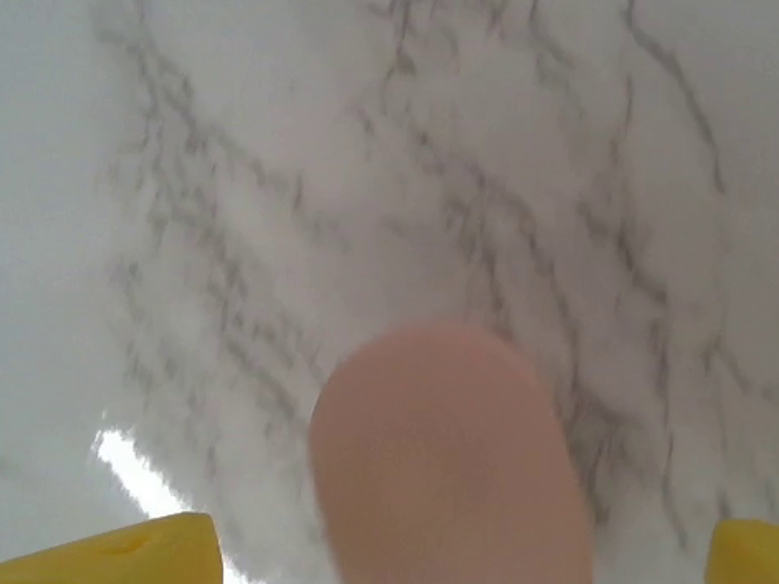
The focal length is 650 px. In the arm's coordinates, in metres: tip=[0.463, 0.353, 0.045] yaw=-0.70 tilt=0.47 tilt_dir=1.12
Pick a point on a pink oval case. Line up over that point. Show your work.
Pink oval case: pixel (454, 500)
Where the gripper would land: (468, 528)
Offset right in the picture ≈ -0.002 m
Offset up in the picture ≈ 0.004 m
Picture right, in the arm's axes = (cos(yaw), sin(yaw)) = (cos(-0.70), sin(-0.70)) = (0.765, -0.644)
Picture up, in the arm's axes = (-sin(yaw), cos(yaw)) = (0.644, 0.765)
Move = offset right × picture right + offset up × picture up = -0.002 × (0.765, -0.644) + 0.004 × (0.644, 0.765) = (0.001, 0.004) m
New position = tip + move = (0.463, 0.353) + (0.001, 0.004) = (0.464, 0.357) m
Distance to move = √(0.001² + 0.004²) = 0.004 m
Lined up already (within 0.02 m)? 0.004 < 0.02, so yes
